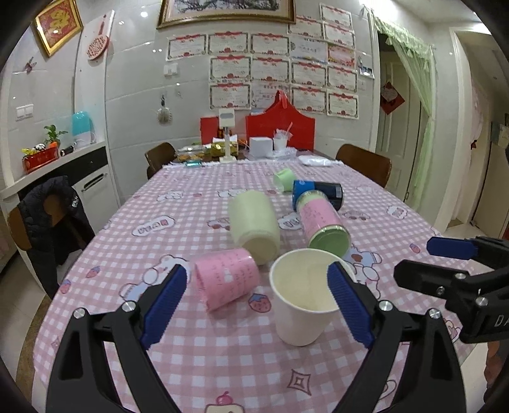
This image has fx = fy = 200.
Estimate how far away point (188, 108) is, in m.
1.122
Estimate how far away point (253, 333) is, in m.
0.185
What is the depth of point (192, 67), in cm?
98.1
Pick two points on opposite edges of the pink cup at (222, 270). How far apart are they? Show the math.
Physical size ≈ 5.8 cm
Edges: (213, 252), (236, 298)
Size in pixels = √((236 - 213)² + (298 - 252)²) = 51 px
